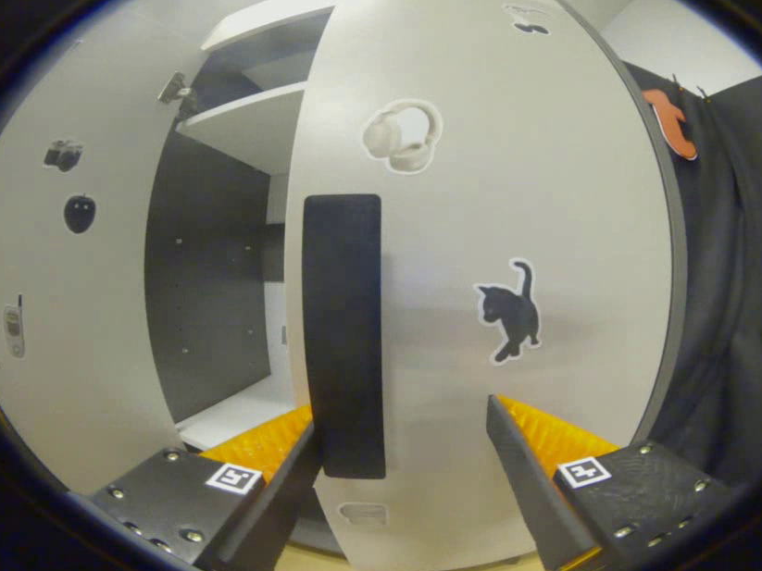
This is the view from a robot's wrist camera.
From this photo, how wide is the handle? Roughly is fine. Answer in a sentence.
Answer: In reality, the handle is 0.03 m wide.
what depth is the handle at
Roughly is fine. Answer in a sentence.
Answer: The camera depth at the handle is 0.12 m.
